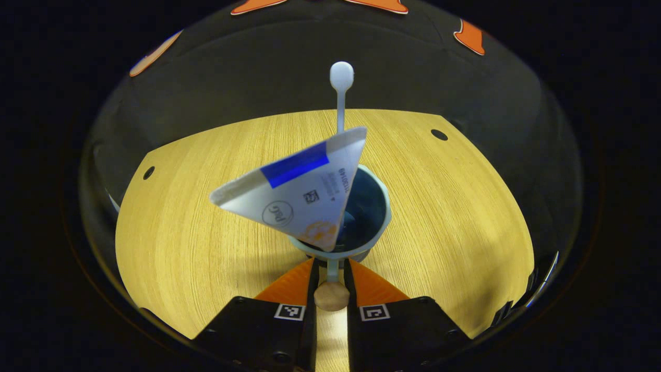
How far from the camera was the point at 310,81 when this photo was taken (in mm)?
374

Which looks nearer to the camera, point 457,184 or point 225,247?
point 225,247

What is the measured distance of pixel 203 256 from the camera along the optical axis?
201 millimetres

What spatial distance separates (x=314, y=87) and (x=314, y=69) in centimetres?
6.9

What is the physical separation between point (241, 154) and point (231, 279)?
0.986 ft

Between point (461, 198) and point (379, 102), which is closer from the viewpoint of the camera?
point (461, 198)

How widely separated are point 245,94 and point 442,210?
57.4 centimetres

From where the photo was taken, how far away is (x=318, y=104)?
45.2 cm

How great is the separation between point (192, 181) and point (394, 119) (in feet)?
1.899

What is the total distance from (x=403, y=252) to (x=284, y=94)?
51.0 cm

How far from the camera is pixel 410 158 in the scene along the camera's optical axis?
1.126 ft

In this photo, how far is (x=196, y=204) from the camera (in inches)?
10.38

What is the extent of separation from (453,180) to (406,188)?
14.4cm

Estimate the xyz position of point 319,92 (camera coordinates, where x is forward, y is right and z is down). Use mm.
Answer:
(415, -32, -309)

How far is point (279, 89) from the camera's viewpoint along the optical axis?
1.229ft

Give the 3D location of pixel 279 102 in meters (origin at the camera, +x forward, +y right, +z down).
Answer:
(0.414, -0.147, -0.279)

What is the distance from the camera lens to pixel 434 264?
0.679ft

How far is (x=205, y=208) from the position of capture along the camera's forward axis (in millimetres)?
259

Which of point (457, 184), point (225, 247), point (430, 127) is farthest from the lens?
point (430, 127)

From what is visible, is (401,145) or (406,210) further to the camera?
(401,145)

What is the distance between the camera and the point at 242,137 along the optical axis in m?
0.384

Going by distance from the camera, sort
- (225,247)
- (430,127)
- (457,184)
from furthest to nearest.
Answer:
(430,127)
(457,184)
(225,247)

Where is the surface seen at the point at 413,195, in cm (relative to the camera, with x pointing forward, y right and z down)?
(28.6, 15.7, 1.9)
